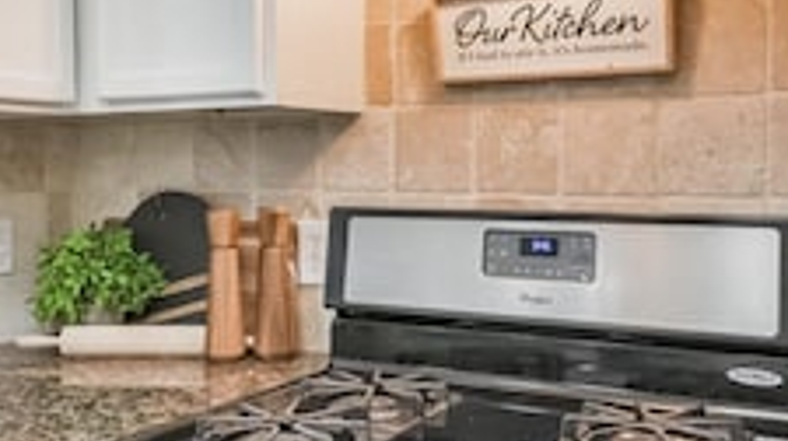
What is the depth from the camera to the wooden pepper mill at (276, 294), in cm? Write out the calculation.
Edge pixels: (275, 208), (275, 361)
True size across the view ≈ 28.2 cm
Size in pixels = 361 - 208 = 153 px
Focal length ≈ 980 px
Depth = focal length × true size / size in pixels = 980 × 28.2 / 153 = 180.6 cm
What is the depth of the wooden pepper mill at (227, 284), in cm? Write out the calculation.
Edge pixels: (227, 207), (226, 362)
True size across the view ≈ 28.4 cm
Size in pixels = √((227 - 226)² + (362 - 207)²) = 155 px
Depth = focal length × true size / size in pixels = 980 × 28.4 / 155 = 179.6 cm
